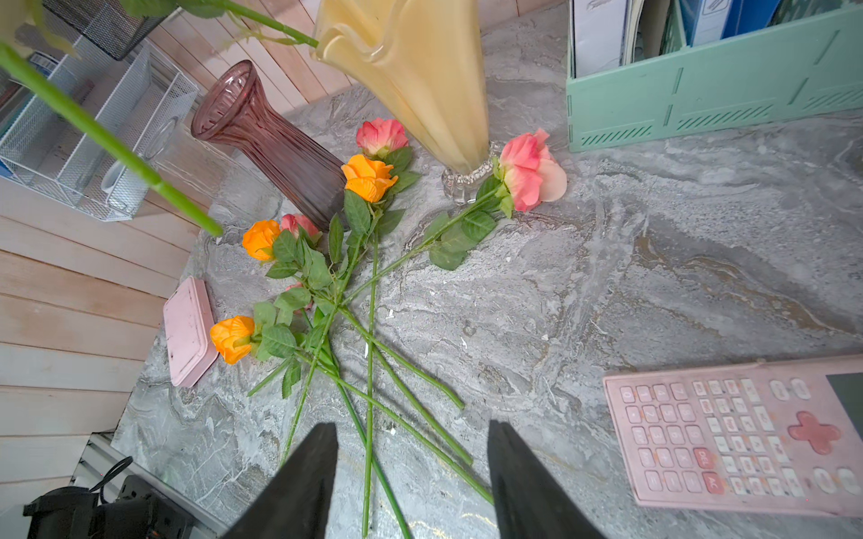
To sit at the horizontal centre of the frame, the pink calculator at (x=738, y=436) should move left.
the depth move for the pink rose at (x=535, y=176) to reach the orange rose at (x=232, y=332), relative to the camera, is farther
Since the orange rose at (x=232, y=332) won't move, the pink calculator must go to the left in the image to meet it.
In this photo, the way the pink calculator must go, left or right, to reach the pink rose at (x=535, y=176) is left.
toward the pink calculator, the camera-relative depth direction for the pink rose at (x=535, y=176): closer
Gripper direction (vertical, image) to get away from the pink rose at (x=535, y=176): down.
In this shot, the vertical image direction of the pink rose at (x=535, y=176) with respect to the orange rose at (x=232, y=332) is up.
